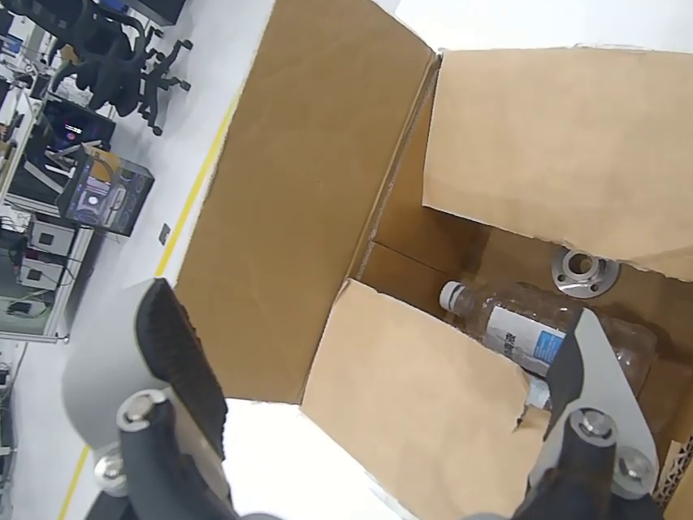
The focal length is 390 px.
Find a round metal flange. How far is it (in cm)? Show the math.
Pixel: (585, 271)
Edge pixels: (551, 268), (612, 285)
Span in the image = √((612 - 551)² + (285 - 268)²) = 63 px
Physical span ≈ 5.2 cm
Depth = focal length · physical span / span in the image = 390 · 5.2 / 63 = 32.2 cm
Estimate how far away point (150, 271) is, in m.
2.370
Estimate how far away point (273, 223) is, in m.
0.272
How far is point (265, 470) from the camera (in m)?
0.570
